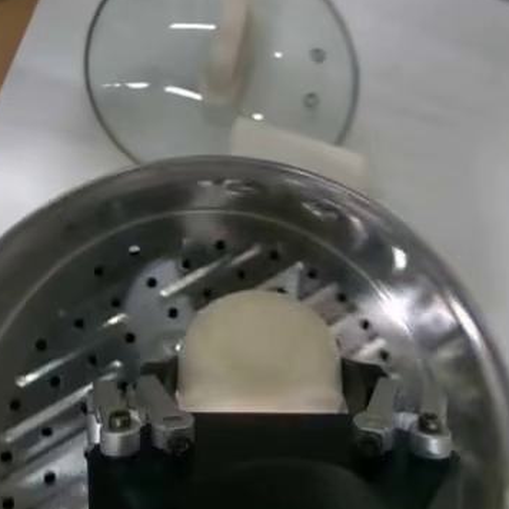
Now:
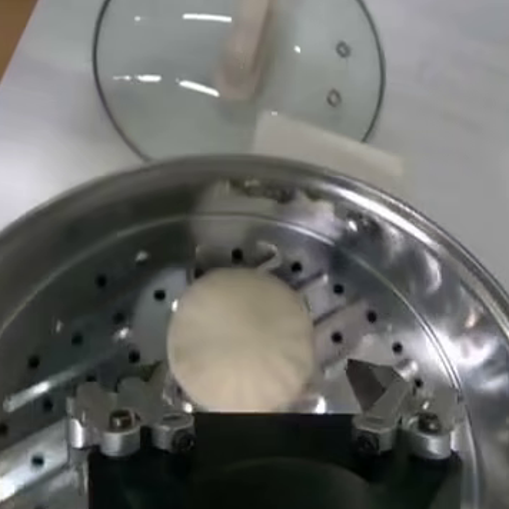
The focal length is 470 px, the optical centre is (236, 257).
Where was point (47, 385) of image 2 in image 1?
[54, 365]
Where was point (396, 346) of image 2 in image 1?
[364, 323]
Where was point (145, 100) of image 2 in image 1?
[134, 106]
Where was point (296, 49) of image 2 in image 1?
[277, 54]
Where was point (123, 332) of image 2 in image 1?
[120, 316]
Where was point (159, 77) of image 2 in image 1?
[146, 84]
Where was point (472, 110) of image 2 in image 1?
[441, 109]
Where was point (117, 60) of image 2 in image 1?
[108, 69]
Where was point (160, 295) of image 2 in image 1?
[152, 282]
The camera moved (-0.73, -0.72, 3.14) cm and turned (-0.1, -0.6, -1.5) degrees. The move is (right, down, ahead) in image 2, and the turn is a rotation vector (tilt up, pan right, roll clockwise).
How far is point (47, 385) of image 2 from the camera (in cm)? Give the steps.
Same point in image 1: (54, 365)
Lens distortion: small
Corrected for the turn = (54, 365) rotated by (0.1, 0.6, 1.5) degrees = (57, 359)
Disparity in y = 359 - 385 = -26 px
Pixels from centre = 359 - 257 = 102 px
Depth = (focal length * move down - pixels from centre * move ahead) / disparity = (470 * (-0.72) - 102 * 3.14) / (-26) = (-338.4 - 320.28) / (-26) = -658.68 / (-26) = 25.3 cm
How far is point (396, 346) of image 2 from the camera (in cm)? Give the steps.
Same point in image 1: (364, 323)
Lens distortion: small
Corrected for the turn = (364, 323) rotated by (0.1, 0.6, 1.5) degrees = (368, 326)
Disparity in x = 368 - 396 = -28 px
Pixels from centre = 368 - 236 = 132 px
Depth = (focal length * move right - pixels from centre * move ahead) / disparity = (470 * (-0.73) - 132 * 3.14) / (-28) = (-343.1 - 414.48) / (-28) = -757.58 / (-28) = 27.1 cm
